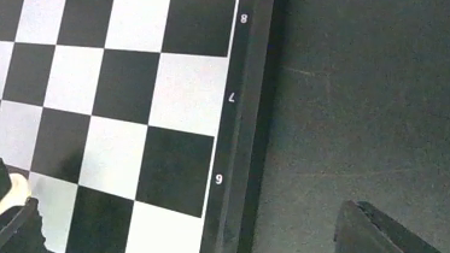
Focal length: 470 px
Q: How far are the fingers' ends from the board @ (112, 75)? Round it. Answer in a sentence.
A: The gap between the jaw tips and the board @ (112, 75) is about 13cm.
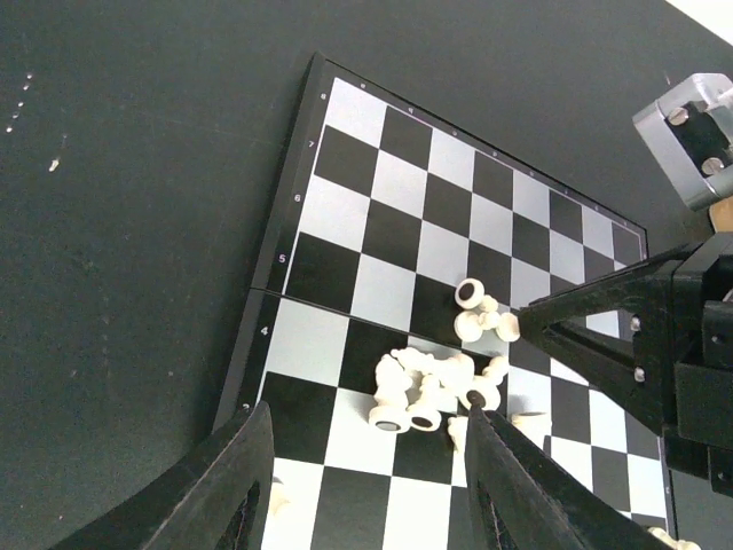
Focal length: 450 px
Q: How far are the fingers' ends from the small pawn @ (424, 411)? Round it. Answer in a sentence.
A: The gap between the jaw tips and the small pawn @ (424, 411) is about 10cm.
